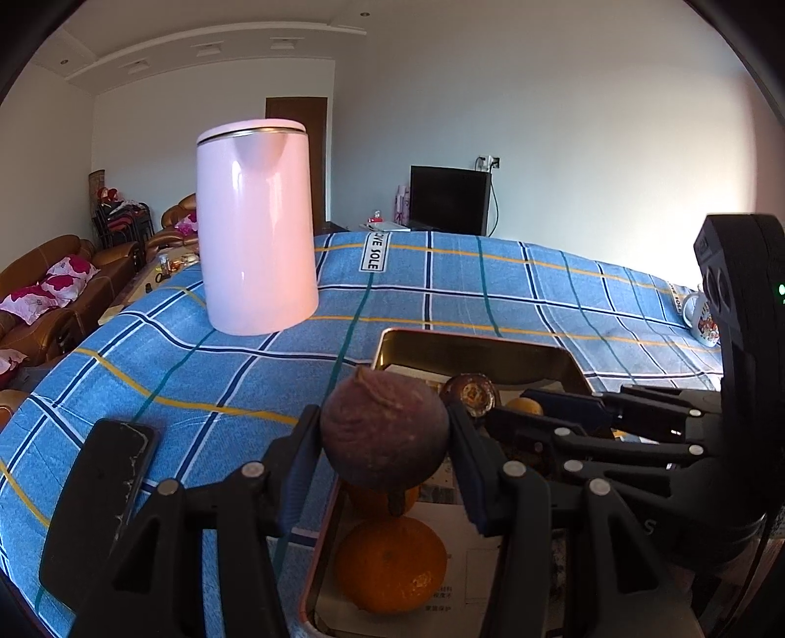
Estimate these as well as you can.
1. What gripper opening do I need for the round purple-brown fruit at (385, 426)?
1.7 in
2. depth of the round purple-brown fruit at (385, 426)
3.5 in
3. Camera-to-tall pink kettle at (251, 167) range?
8.4 in
